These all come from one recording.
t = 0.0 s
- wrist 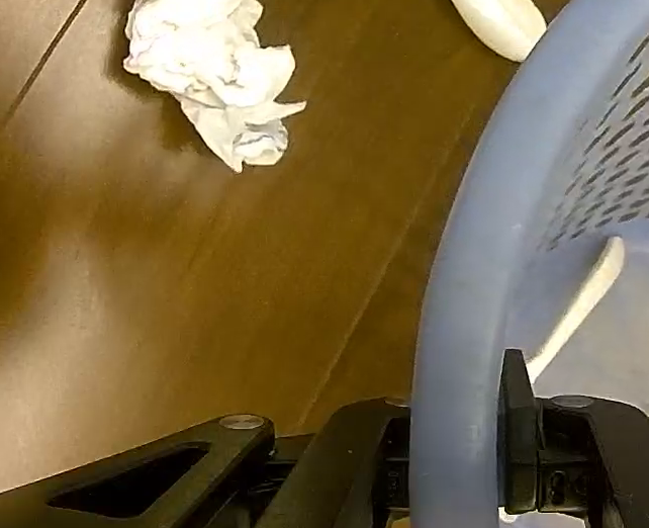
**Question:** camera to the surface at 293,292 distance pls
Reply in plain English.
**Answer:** Looking through the camera, the surface at 293,292 is about 235 mm away.

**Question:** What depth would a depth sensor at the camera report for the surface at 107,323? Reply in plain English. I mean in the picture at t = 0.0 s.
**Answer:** The estimated depth of the surface at 107,323 from the camera is 214 mm.

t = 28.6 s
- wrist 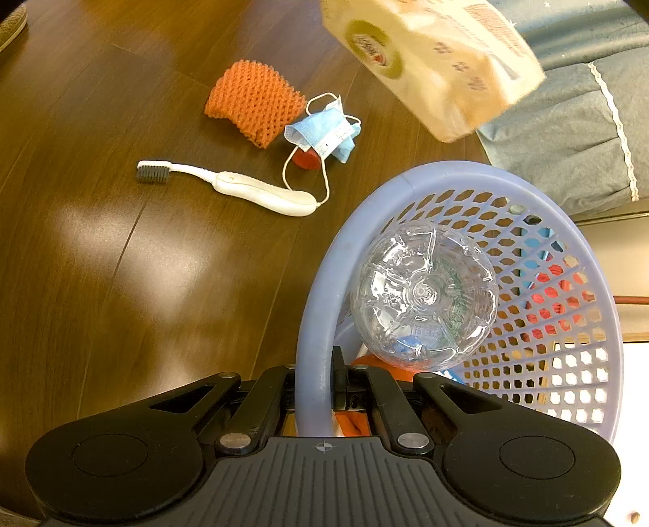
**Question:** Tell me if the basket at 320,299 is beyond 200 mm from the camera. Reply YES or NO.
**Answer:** NO

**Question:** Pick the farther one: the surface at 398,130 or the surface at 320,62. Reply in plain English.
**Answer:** Of the surface at 398,130 and the surface at 320,62, the one sitting further away is the surface at 398,130.

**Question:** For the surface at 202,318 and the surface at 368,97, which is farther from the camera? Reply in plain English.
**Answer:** Between the surface at 202,318 and the surface at 368,97, the one lying at greater depth is the surface at 368,97.

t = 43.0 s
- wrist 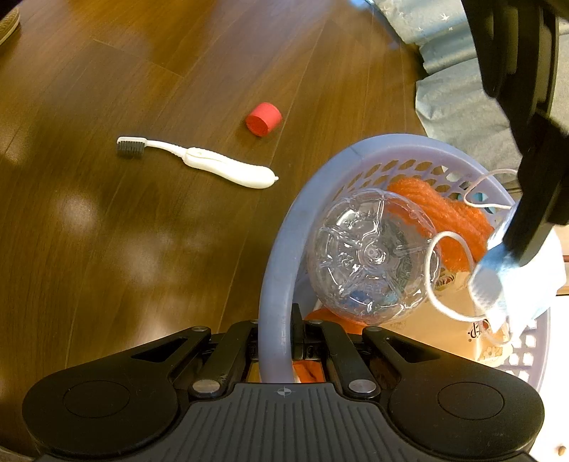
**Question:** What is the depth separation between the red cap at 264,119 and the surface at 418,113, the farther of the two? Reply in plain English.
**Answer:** Depth-wise, the surface at 418,113 exceeds the red cap at 264,119 by 289 mm.

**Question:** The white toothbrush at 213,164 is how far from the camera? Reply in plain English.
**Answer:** The white toothbrush at 213,164 sits 274 mm from the camera.

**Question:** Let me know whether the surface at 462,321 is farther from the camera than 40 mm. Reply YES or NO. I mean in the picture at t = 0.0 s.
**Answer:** YES

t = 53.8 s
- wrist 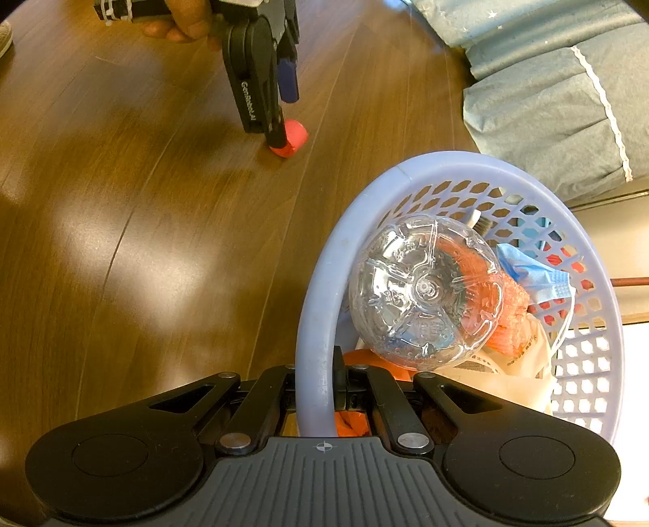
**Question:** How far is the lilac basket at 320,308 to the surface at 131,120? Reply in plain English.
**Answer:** The real-world distance between the lilac basket at 320,308 and the surface at 131,120 is approximately 284 mm.

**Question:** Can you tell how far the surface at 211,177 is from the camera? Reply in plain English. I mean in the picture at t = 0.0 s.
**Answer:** Measured from the camera, the surface at 211,177 is 216 mm away.

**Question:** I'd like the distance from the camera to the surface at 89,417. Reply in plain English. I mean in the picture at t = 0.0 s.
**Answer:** The picture puts the surface at 89,417 at a depth of 216 mm.

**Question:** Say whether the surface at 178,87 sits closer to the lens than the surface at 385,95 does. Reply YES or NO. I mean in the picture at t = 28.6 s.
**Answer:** YES

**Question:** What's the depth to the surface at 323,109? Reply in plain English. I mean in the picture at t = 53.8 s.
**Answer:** The distance between the lens and the surface at 323,109 is 352 mm.

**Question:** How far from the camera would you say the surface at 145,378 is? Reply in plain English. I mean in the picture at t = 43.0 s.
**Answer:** The camera depth at the surface at 145,378 is 63 mm.

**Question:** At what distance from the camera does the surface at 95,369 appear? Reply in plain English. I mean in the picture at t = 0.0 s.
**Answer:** The estimated depth of the surface at 95,369 from the camera is 215 mm.

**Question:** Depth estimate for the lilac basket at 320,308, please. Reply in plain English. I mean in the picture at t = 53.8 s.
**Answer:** The range from the camera to the lilac basket at 320,308 is 105 mm.

